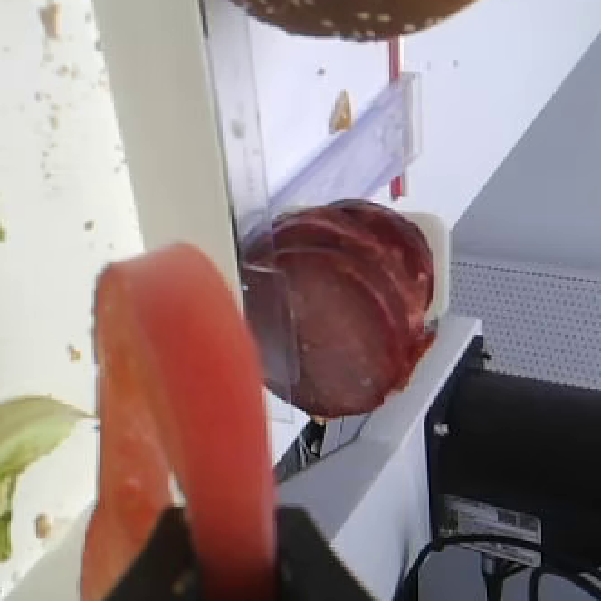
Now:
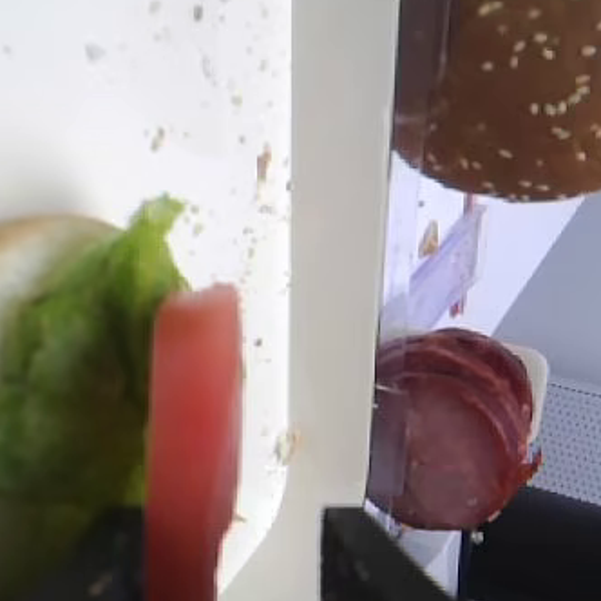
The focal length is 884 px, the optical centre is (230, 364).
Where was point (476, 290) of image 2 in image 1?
[419, 168]
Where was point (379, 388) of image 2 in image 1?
[251, 268]
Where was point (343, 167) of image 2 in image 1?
[151, 16]
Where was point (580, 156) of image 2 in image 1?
out of view
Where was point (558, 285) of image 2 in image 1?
[587, 174]
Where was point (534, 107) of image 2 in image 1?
out of view
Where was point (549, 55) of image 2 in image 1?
out of view
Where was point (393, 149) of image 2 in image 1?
out of view
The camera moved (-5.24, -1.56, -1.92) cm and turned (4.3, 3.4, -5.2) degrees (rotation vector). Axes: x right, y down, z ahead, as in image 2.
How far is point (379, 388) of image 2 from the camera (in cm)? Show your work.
In image 1: (251, 268)
Lens distortion: small
Corrected for the turn = (251, 268) rotated by (-4.3, -3.4, 5.2) degrees = (204, 335)
Disparity in x = 204 - 379 = -175 px
Pixels from centre = 204 - 230 = -26 px
Depth = (focal length * move right - pixels from centre * move ahead) / disparity = (884 * (-5.24) - (-26) * (-1.92)) / (-175) = (-4632.16 - 49.92) / (-175) = -4682.08 / (-175) = 26.8 cm
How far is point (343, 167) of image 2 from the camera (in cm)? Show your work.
In image 1: (151, 16)
Lens distortion: small
Corrected for the turn = (151, 16) rotated by (-4.3, -3.4, 5.2) degrees = (129, 81)
Disparity in x = 129 - 343 = -214 px
Pixels from centre = 129 - 230 = -101 px
Depth = (focal length * move right - pixels from centre * move ahead) / disparity = (884 * (-5.24) - (-101) * (-1.92)) / (-214) = (-4632.16 - 193.92) / (-214) = -4826.08 / (-214) = 22.6 cm
